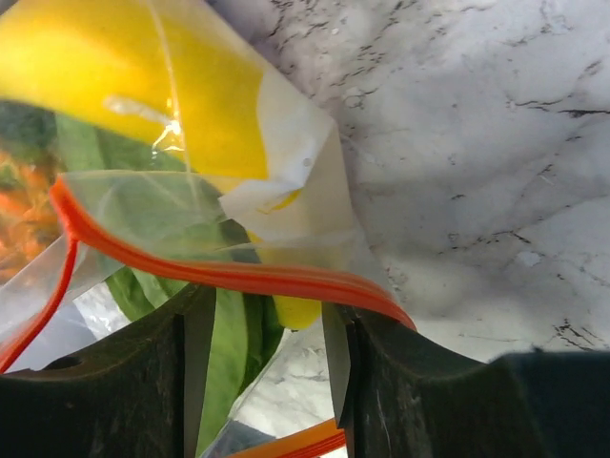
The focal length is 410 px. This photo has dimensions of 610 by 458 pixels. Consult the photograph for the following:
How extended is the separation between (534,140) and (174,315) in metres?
0.103

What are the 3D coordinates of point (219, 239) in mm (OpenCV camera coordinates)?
(-25, 3, 122)

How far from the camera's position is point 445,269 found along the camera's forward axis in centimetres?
14.7

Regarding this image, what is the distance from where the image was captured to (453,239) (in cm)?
13.9

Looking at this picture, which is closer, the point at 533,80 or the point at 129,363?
the point at 129,363

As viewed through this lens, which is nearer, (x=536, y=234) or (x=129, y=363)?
(x=129, y=363)

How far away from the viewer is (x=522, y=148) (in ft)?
0.368

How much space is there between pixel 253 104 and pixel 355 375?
79 mm

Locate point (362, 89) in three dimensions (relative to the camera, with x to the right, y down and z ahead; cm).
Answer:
(1.8, -4.5, 13.4)

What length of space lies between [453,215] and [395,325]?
0.177ft

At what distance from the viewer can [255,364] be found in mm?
163

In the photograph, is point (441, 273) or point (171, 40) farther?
point (441, 273)

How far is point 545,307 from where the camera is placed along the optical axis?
0.425ft

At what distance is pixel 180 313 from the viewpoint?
102 mm

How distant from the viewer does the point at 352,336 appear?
9.7 centimetres

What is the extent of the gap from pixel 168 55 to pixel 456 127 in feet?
0.278

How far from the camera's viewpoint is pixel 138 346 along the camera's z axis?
0.081m
